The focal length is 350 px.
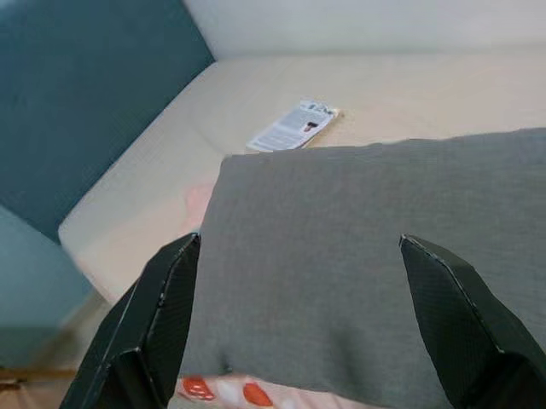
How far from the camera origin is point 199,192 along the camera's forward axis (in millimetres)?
630

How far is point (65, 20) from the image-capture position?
0.92 meters

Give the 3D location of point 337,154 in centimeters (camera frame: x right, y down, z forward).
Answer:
(6.0, -4.3, 33.5)

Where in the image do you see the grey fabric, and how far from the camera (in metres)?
[341, 256], 0.273 metres

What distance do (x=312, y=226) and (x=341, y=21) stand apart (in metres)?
0.73

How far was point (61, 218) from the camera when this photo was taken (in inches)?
40.47

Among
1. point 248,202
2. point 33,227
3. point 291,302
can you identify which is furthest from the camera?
point 33,227

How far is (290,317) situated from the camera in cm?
27.2

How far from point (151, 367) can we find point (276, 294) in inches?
8.69

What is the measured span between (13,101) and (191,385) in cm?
88.6

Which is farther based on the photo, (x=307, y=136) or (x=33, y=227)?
(x=33, y=227)

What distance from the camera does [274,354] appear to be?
0.887 ft

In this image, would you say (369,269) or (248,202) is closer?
(369,269)

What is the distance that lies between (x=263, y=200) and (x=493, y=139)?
206 mm

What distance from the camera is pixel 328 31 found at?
884 millimetres

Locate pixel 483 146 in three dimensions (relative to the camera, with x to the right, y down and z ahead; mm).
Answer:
(166, -42, 276)

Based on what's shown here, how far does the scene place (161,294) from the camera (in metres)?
0.08

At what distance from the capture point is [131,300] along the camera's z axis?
0.08 meters
